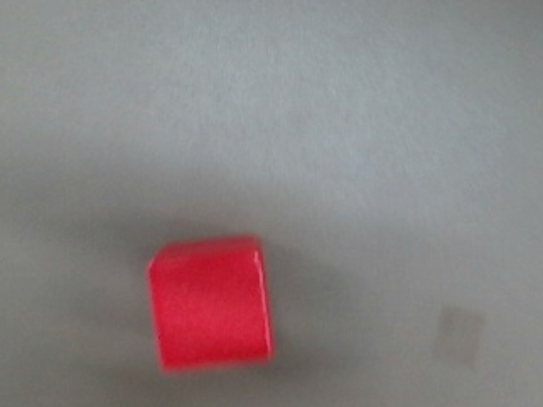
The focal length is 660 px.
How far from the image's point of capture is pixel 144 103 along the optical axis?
0.315m

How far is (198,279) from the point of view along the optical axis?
0.901 feet

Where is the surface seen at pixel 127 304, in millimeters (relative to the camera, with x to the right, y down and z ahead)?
(-73, 51, 323)

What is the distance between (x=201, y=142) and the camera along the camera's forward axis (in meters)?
0.318

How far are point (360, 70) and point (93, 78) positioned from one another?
0.416 ft

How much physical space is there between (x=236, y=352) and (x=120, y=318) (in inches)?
3.06

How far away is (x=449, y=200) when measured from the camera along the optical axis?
0.325 meters

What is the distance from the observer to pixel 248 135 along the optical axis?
319 mm

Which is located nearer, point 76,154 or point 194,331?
point 194,331

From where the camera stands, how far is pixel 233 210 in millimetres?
321

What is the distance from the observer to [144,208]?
319mm

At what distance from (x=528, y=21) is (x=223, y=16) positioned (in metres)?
0.145

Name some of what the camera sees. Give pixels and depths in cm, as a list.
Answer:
- red block [209, 303]: 27.5 cm

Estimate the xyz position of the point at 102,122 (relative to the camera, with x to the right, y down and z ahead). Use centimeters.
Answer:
(-8.2, -3.8, 31.5)

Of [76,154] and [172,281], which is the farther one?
[76,154]

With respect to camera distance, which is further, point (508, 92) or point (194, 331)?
point (508, 92)

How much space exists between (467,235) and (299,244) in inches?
3.30

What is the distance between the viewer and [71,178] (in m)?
0.317
